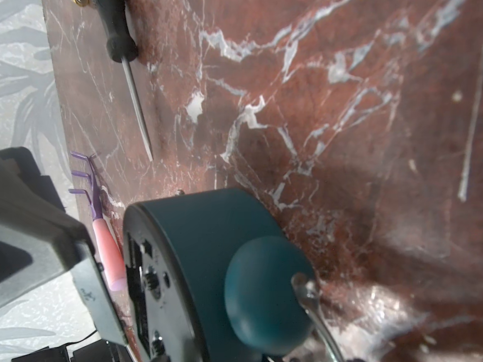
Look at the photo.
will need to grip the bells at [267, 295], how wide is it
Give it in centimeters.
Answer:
2.3 centimeters.
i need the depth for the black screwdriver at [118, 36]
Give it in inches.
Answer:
8.0 inches.
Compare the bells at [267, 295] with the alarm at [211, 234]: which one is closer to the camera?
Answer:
The bells.
